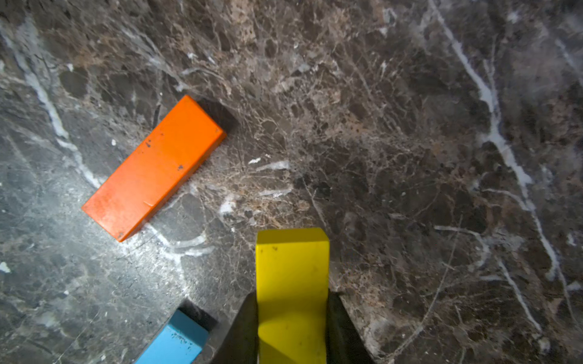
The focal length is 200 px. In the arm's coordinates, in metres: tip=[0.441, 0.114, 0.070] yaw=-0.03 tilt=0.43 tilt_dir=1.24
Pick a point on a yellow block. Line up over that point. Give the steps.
Yellow block: pixel (291, 267)
Spot straight below the gripper: (289, 303)
Gap right in the image ~ -0.002 m
Gap up in the image ~ 0.021 m
Image right, in the arm's axes = (cos(yaw), sin(yaw)) = (cos(-0.03), sin(-0.03)) = (1.000, -0.030)
Image up, in the arm's axes = (-sin(yaw), cos(yaw)) = (0.030, 1.000)
Move = gap right * image right + gap up * image up = -0.002 * (1.000, -0.030) + 0.021 * (0.030, 1.000) = (-0.001, 0.021) m
New position = tip + move = (0.441, 0.114) + (-0.001, 0.021) = (0.440, 0.135) m
Length of the move = sqrt((-0.001)**2 + 0.021**2) = 0.021 m
Lined up before moving (within 0.02 m)? 0.021 >= 0.02, so no
